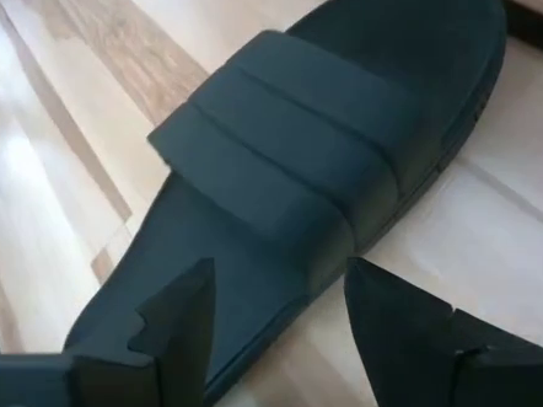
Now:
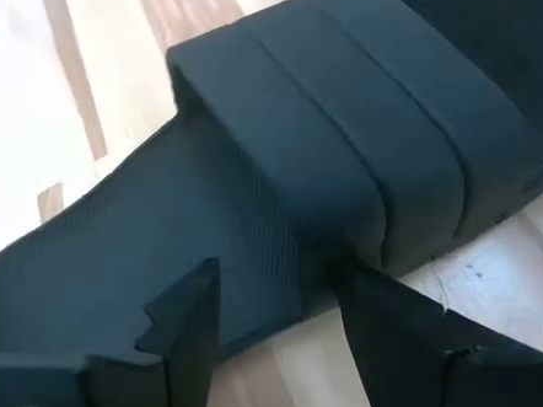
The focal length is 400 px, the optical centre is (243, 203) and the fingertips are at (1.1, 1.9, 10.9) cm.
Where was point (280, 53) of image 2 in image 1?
[225, 119]
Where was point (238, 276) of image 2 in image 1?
[254, 278]
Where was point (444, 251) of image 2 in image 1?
[401, 211]
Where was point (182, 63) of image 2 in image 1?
[160, 146]
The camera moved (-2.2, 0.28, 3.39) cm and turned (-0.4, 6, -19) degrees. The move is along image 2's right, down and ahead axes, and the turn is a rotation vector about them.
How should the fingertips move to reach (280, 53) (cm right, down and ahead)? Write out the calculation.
Same point in image 1: (225, 119)
Lens distortion: small
Corrected for the turn = (225, 119) rotated by (0.4, -6, 19) degrees = (213, 107)
Disparity in x = 213 - 280 = -67 px
Pixels from centre = 213 - 243 = -30 px
Depth = (focal length · move right - pixels from centre · move ahead) / disparity = (400 · (-2.2) - (-30) · 3.39) / (-67) = (-880 - (-101.7)) / (-67) = -778.3 / (-67) = 11.6 cm
Right of the camera = (x - centre x) · depth / focal length = (280 - 243) · 11.6 / 400 = 1.1 cm
Down from the camera = (y - centre y) · depth / focal length = (53 - 203) · 11.6 / 400 = -4.3 cm
Offset = (right, down, depth) - fingertips = (1.1, -4.3, 11.6) - (1.1, 1.9, 10.9) = (0.0, -6.2, 0.7) cm
Is that point where the fingertips would close? no
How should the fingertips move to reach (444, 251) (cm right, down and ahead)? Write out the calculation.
Same point in image 1: (401, 211)
Lens distortion: small
Corrected for the turn = (401, 211) rotated by (0.4, -6, 19) degrees = (345, 251)
Disparity in x = 345 - 444 = -99 px
Pixels from centre = 345 - 243 = 102 px
Depth = (focal length · move right - pixels from centre · move ahead) / disparity = (400 · (-2.2) - 102 · 3.39) / (-99) = (-880 - 345.78) / (-99) = -1225.78 / (-99) = 12.4 cm
Right of the camera = (x - centre x) · depth / focal length = (444 - 243) · 12.4 / 400 = 6.2 cm
Down from the camera = (y - centre y) · depth / focal length = (251 - 203) · 12.4 / 400 = 1.5 cm
Offset = (right, down, depth) - fingertips = (6.2, 1.5, 12.4) - (1.1, 1.9, 10.9) = (5.1, -0.4, 1.5) cm
Is that point where the fingertips would close? no
